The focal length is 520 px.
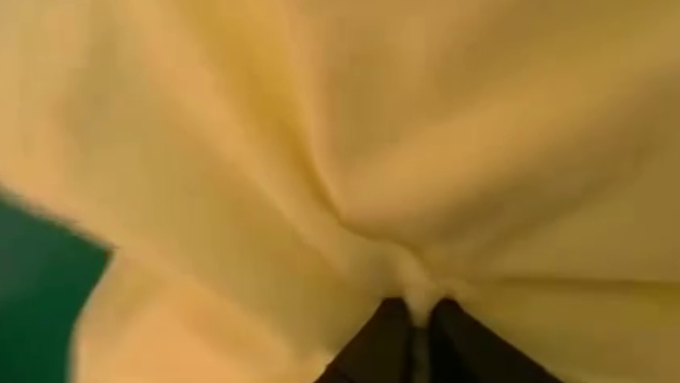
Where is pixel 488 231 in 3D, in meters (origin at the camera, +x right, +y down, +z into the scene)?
(0.030, 0.008, 0.104)

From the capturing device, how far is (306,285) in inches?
4.60

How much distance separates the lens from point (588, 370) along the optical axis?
10.3 centimetres

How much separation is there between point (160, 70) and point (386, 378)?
8.6 cm

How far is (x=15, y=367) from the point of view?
0.576ft

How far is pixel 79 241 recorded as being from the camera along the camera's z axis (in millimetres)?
149

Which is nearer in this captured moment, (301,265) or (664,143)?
(664,143)

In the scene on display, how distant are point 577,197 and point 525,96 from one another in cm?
2.2

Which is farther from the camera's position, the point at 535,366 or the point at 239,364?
the point at 239,364

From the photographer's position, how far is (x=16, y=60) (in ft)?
0.433

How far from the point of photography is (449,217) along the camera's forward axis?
10.4 centimetres

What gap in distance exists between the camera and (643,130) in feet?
0.306

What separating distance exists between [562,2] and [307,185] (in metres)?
0.060

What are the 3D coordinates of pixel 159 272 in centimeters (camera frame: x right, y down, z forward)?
(-4.5, 2.0, 13.1)

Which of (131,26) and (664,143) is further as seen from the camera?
(131,26)

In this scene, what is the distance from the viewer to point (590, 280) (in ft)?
0.336

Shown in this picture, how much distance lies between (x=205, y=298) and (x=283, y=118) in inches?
1.87

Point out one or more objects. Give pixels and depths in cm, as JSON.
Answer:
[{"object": "shirt", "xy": [401, 270], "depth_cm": 10.9}]
